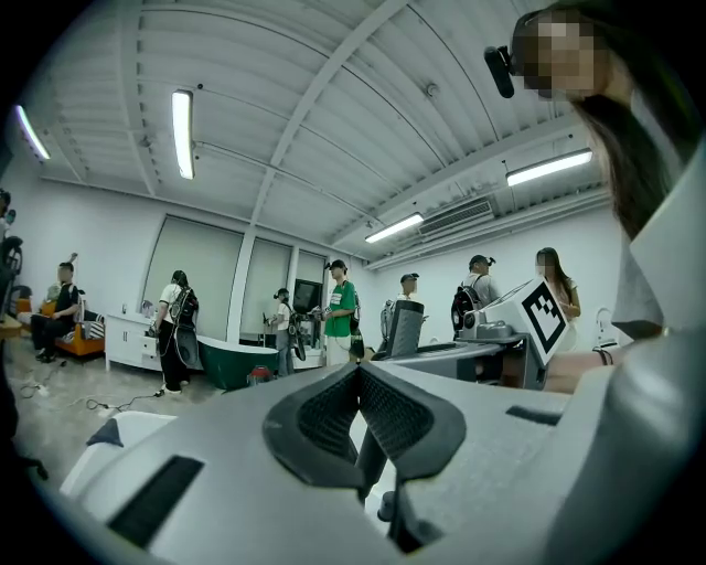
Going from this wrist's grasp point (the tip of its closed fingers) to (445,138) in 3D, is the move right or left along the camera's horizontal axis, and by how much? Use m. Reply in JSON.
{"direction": "right", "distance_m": 0.967}

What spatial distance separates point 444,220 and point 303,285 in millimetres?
3019

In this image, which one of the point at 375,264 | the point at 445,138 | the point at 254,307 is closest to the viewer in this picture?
the point at 445,138

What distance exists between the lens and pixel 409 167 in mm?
1804

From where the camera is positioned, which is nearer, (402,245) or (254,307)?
(254,307)

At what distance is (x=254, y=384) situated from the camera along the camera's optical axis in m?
1.507

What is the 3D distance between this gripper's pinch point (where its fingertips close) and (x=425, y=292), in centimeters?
378.4

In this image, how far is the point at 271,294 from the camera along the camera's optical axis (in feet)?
9.943

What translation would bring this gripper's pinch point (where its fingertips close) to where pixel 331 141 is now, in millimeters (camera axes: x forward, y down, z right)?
(1397, -1591, -264)

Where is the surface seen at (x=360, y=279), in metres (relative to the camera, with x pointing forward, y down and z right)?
(4.348, -0.035, 0.143)

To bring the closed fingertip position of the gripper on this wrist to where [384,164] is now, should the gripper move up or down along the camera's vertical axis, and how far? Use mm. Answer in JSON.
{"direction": "up", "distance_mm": 1500}

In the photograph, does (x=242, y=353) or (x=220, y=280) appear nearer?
(x=242, y=353)

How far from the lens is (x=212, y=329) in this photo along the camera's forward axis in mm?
2209

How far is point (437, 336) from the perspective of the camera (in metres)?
3.172

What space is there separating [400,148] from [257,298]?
3236 millimetres

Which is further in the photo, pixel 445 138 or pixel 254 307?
pixel 254 307

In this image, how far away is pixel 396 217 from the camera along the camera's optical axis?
287.2 cm

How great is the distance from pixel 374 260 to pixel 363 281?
64.6 centimetres

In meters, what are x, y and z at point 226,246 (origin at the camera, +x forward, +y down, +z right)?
(2.562, -0.629, -2.333)

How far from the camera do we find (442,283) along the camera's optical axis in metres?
3.280

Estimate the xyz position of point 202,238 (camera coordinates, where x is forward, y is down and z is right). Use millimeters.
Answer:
(2293, -750, -2703)

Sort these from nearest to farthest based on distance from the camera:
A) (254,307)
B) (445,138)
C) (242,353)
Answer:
1. (445,138)
2. (242,353)
3. (254,307)

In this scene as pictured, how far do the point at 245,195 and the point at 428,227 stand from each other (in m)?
3.208

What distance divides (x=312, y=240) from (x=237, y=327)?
2246mm

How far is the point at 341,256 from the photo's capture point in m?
4.090

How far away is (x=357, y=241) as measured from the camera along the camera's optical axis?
3759 mm

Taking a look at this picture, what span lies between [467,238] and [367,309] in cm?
284.1
